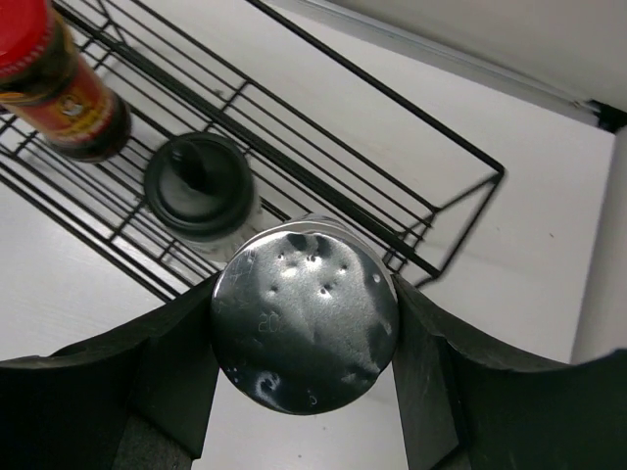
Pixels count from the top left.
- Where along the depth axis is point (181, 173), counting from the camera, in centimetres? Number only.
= 19.1
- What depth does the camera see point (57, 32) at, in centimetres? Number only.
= 21.1
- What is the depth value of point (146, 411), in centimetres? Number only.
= 7.9
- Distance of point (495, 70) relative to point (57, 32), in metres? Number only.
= 0.522
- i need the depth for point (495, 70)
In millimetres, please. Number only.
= 537
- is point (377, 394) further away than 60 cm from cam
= no
